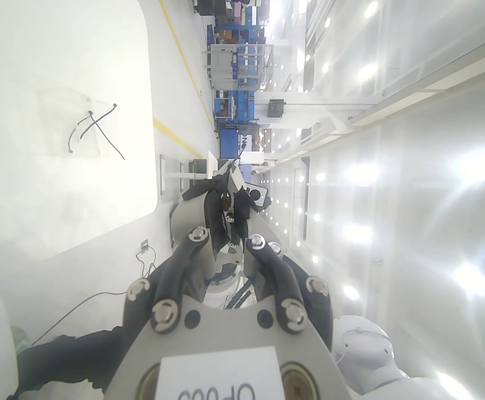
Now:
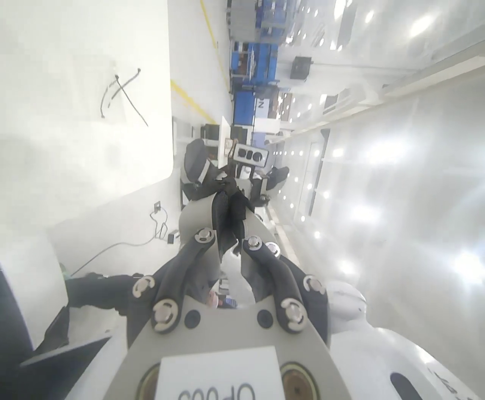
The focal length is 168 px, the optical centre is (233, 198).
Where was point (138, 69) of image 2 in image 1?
[114, 105]
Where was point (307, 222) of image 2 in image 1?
[303, 247]
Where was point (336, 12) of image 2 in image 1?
[298, 65]
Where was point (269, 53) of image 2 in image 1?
[247, 98]
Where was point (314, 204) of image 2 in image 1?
[307, 228]
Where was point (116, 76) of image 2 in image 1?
[90, 112]
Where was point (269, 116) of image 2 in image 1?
[253, 149]
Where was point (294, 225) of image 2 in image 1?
[291, 251]
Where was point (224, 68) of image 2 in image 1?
[208, 111]
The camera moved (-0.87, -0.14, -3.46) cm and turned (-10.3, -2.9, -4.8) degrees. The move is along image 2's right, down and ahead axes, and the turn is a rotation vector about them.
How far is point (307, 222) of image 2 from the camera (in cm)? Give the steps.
Match in image 1: (303, 247)
Lens distortion: small
With the camera's turn undone = (303, 247) rotated by (10.3, 2.9, 4.8) degrees = (307, 222)
Parallax in x = 307 - 307 = 0 px, too small to triangulate
Depth by eye ~ 600.0 cm
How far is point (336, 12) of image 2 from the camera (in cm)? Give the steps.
Match in image 1: (298, 65)
Lens distortion: small
With the camera's turn undone = (298, 65) rotated by (10.3, 2.9, 4.8) degrees = (336, 11)
Parallax in y = 11 - 12 = -1 px, too small to triangulate
Depth by eye ~ 432.0 cm
